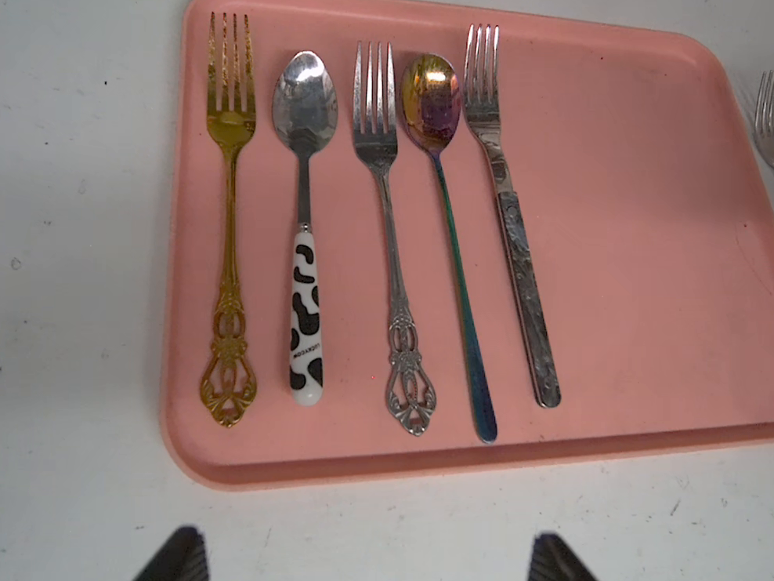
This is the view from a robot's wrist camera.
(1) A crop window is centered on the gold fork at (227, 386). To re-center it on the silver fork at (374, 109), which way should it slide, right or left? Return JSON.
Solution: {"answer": "right"}
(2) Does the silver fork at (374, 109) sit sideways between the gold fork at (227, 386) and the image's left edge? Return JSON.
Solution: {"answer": "no"}
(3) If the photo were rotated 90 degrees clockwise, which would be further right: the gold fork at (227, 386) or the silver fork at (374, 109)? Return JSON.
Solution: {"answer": "the silver fork"}
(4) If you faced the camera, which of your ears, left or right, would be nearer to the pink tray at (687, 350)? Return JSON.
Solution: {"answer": "left"}
